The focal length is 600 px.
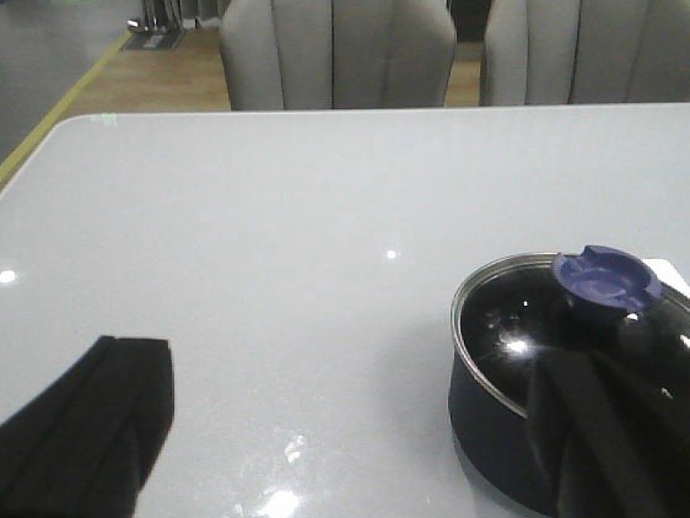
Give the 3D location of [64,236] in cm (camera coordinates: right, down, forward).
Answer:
(-28.0, -2.3, 61.2)

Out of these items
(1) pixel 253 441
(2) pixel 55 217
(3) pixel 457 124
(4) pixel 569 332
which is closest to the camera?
(4) pixel 569 332

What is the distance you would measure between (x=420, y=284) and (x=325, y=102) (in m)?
0.799

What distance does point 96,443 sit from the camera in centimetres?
8.0

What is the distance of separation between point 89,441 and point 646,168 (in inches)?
30.53

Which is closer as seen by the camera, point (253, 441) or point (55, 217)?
point (253, 441)

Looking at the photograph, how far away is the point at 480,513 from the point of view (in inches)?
14.92

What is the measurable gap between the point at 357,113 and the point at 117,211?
0.369 metres

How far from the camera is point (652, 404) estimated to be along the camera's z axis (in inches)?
3.33

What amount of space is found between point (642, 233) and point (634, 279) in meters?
0.300

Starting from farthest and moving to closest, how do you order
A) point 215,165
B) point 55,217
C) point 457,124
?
point 457,124 > point 215,165 > point 55,217

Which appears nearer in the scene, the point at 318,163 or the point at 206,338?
the point at 206,338

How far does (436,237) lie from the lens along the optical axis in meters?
0.613

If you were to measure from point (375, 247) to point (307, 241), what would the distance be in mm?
69

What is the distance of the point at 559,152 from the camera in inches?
30.10

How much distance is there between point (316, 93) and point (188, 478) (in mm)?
977

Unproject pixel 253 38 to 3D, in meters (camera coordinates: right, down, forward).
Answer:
(-0.171, -0.412, 1.124)

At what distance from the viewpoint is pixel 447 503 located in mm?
384

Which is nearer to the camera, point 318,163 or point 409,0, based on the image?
point 318,163

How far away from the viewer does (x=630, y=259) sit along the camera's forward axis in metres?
0.366

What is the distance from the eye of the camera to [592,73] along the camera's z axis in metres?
1.244

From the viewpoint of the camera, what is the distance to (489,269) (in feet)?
1.410

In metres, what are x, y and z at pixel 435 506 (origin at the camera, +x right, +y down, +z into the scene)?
(0.057, 0.155, 0.383)
